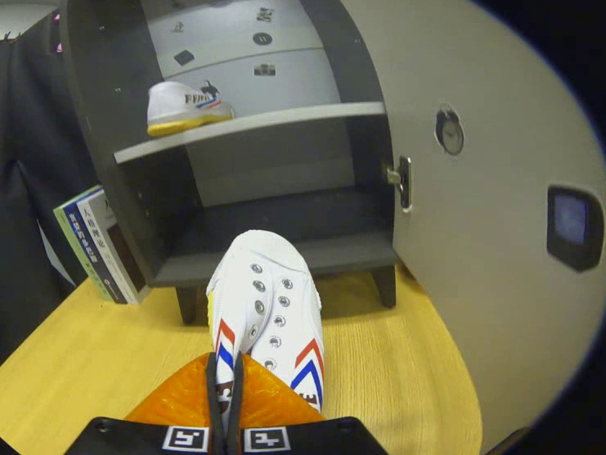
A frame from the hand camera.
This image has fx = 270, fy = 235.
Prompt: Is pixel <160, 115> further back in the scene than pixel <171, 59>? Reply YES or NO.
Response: NO

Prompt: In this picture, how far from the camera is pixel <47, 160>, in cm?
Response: 58.1

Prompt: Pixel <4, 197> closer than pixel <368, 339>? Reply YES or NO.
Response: NO

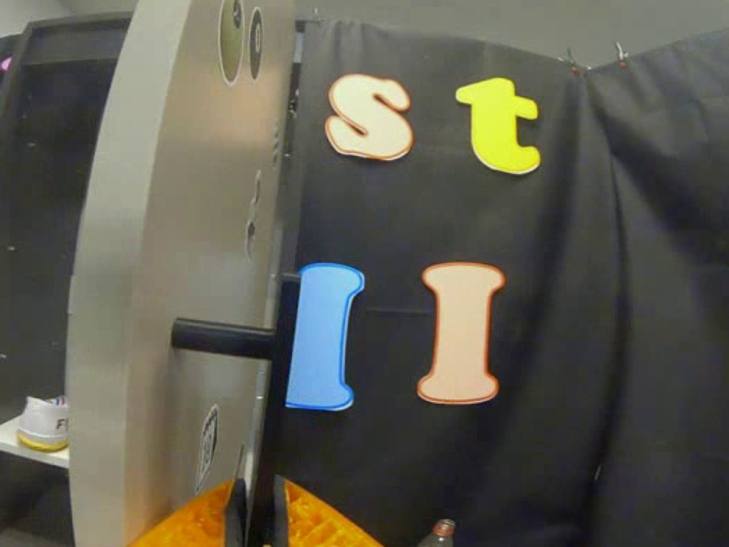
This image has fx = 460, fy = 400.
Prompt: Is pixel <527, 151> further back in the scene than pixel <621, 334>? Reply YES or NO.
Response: YES

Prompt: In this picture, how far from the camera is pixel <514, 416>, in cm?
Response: 79.3

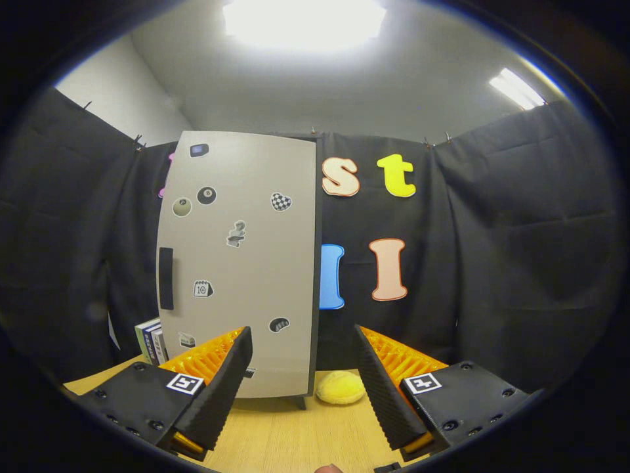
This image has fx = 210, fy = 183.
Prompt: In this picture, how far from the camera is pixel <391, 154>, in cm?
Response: 95.8

